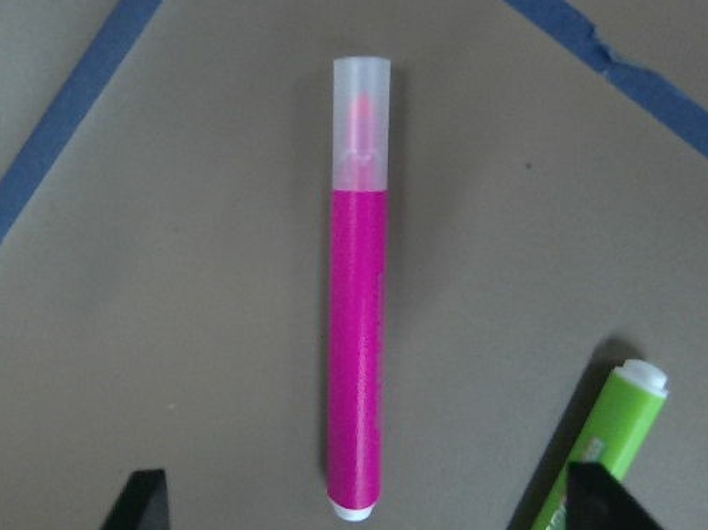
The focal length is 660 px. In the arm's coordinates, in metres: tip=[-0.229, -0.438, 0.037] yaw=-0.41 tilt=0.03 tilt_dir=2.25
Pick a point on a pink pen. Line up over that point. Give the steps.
Pink pen: at (354, 346)
Going straight down, the gripper lands at: (358, 434)
Gap right in the image ≈ -0.001 m
Gap up in the image ≈ 0.027 m
Image right, in the arm's axes = (cos(yaw), sin(yaw)) = (cos(-0.41), sin(-0.41)) = (0.917, -0.399)
Image up, in the arm's axes = (-sin(yaw), cos(yaw)) = (0.399, 0.917)
Move = gap right * image right + gap up * image up = -0.001 * (0.917, -0.399) + 0.027 * (0.399, 0.917) = (0.010, 0.025) m
New position = tip + move = (-0.229, -0.438) + (0.010, 0.025) = (-0.219, -0.413) m
Distance to move = sqrt(0.010^2 + 0.025^2) = 0.027 m
Lined up already (within 0.02 m)? 0.027 >= 0.02, so no
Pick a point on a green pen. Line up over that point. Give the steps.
Green pen: at (619, 423)
Going straight down, the gripper lands at: (358, 434)
Gap right in the image ≈ 0.074 m
Gap up in the image ≈ 0.004 m
Image right, in the arm's axes = (cos(yaw), sin(yaw)) = (cos(-0.41), sin(-0.41)) = (0.917, -0.399)
Image up, in the arm's axes = (-sin(yaw), cos(yaw)) = (0.399, 0.917)
Move = gap right * image right + gap up * image up = 0.074 * (0.917, -0.399) + 0.004 * (0.399, 0.917) = (0.069, -0.026) m
New position = tip + move = (-0.229, -0.438) + (0.069, -0.026) = (-0.160, -0.464) m
Distance to move = sqrt(0.069^2 + (-0.026)^2) = 0.074 m
Lined up already (within 0.02 m)? 0.074 >= 0.02, so no
